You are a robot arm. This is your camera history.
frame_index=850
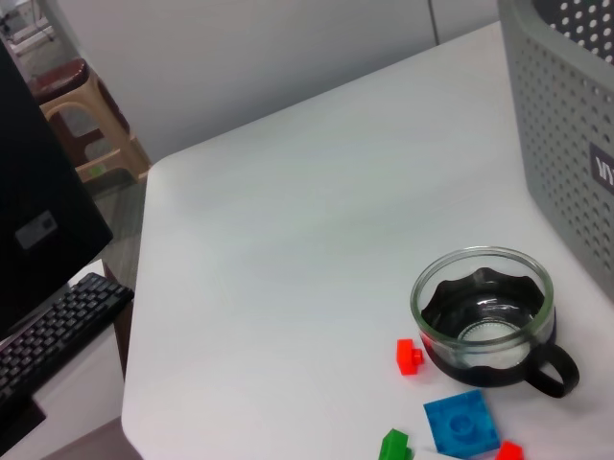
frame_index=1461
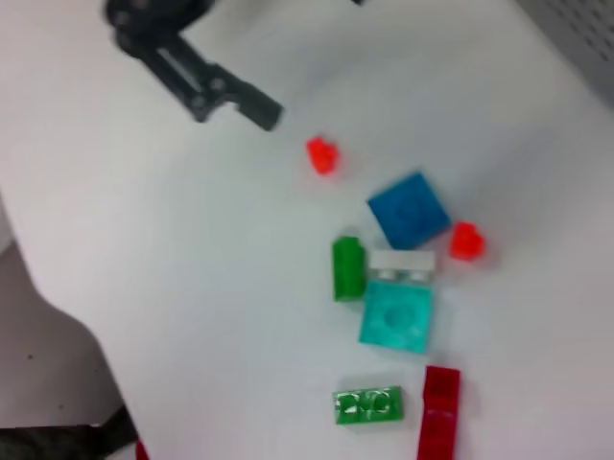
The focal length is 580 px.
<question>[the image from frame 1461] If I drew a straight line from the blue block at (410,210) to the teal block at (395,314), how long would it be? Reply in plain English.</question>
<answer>The estimated distance from the teal block at (395,314) to the blue block at (410,210) is 54 mm.</answer>
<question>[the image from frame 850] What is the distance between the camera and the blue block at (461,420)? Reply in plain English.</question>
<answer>The range from the camera to the blue block at (461,420) is 305 mm.</answer>
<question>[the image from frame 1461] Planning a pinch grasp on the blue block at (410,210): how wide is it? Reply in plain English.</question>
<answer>The real width of the blue block at (410,210) is roughly 32 mm.</answer>
